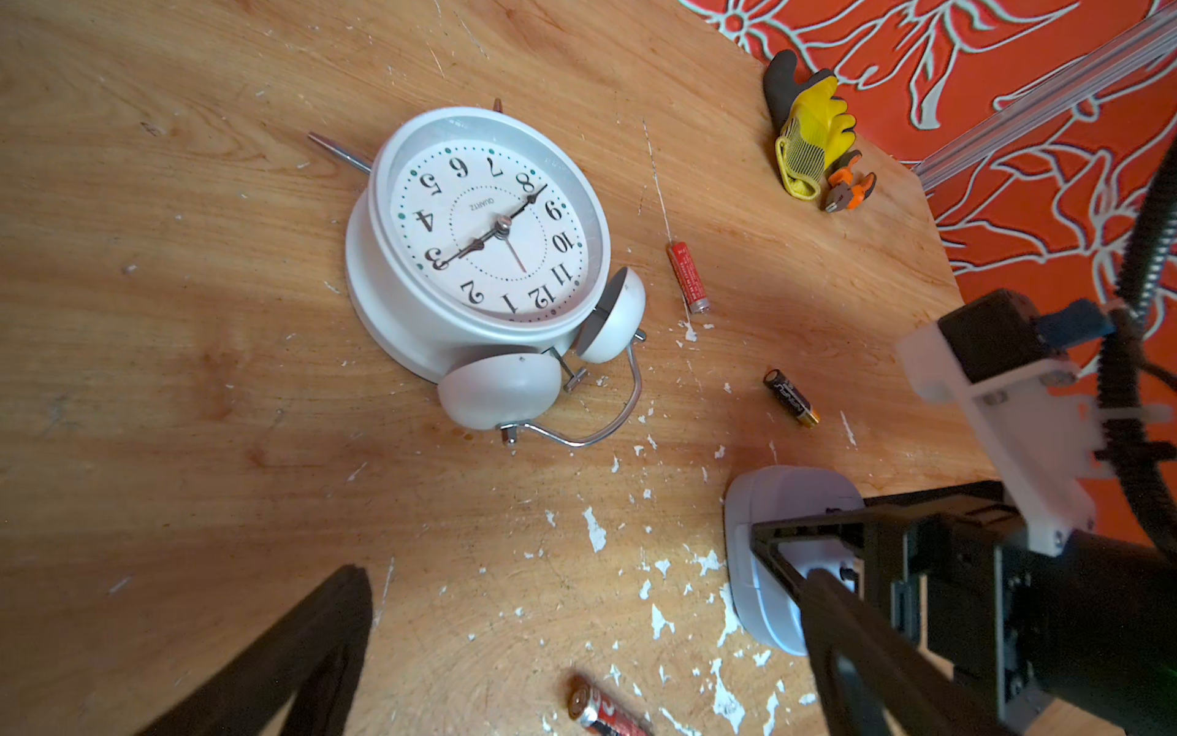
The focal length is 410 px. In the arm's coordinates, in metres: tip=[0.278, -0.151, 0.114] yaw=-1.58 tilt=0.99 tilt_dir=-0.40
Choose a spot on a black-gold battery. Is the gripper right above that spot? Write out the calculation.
Black-gold battery: at (791, 397)
Spot straight below the gripper: (478, 572)
Offset right in the image ≈ 0.213 m
Offset up in the image ≈ 0.103 m
Image right, in the arm's axes = (cos(yaw), sin(yaw)) = (cos(-1.58), sin(-1.58)) = (-0.009, -1.000)
Image up, in the arm's axes = (-sin(yaw), cos(yaw)) = (1.000, -0.009)
Move = offset right * image right + offset up * image up = 0.213 * (-0.009, -1.000) + 0.103 * (1.000, -0.009) = (0.101, -0.214) m
New position = tip + move = (0.278, -0.151) + (0.101, -0.214) = (0.379, -0.365) m
Distance to move = sqrt(0.101^2 + (-0.214)^2) = 0.237 m
Lined up (within 0.02 m)? 0.237 >= 0.02, so no
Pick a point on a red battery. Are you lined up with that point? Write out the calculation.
Red battery: at (680, 256)
Spot straight below the gripper: (478, 572)
Offset right in the image ≈ 0.117 m
Offset up in the image ≈ 0.183 m
Image right, in the arm's axes = (cos(yaw), sin(yaw)) = (cos(-1.58), sin(-1.58)) = (-0.009, -1.000)
Image up, in the arm's axes = (-sin(yaw), cos(yaw)) = (1.000, -0.009)
Move = offset right * image right + offset up * image up = 0.117 * (-0.009, -1.000) + 0.183 * (1.000, -0.009) = (0.182, -0.119) m
New position = tip + move = (0.278, -0.151) + (0.182, -0.119) = (0.460, -0.270) m
Distance to move = sqrt(0.182^2 + (-0.119)^2) = 0.217 m
Lined up (within 0.02 m)? 0.217 >= 0.02, so no
